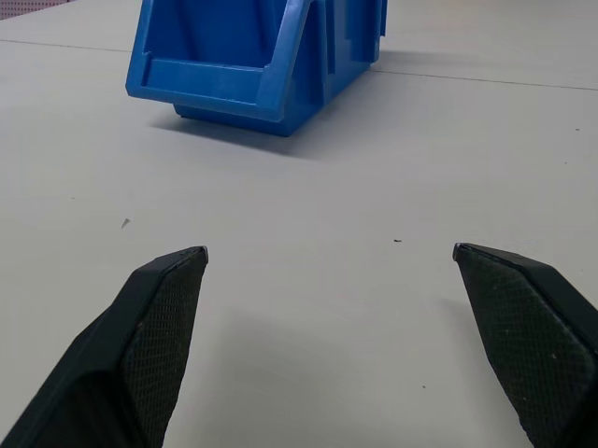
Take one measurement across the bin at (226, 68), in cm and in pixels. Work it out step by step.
Physical size ≈ 17.5 cm
Edge pixels: (129, 68), (368, 68)
Apparent size = 368 − 129 = 239 px
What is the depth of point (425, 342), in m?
0.114
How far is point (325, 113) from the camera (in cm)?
24.9
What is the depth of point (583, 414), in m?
0.060
